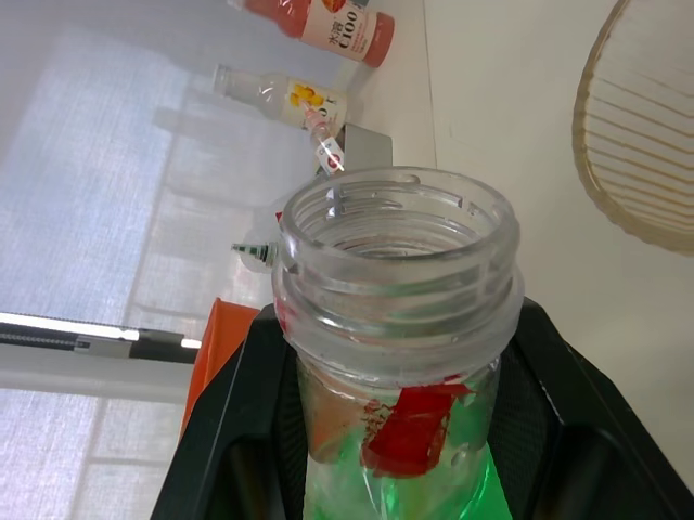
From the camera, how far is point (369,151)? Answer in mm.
425 millimeters
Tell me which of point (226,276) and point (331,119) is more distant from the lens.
point (226,276)
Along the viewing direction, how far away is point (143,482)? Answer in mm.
625 millimeters
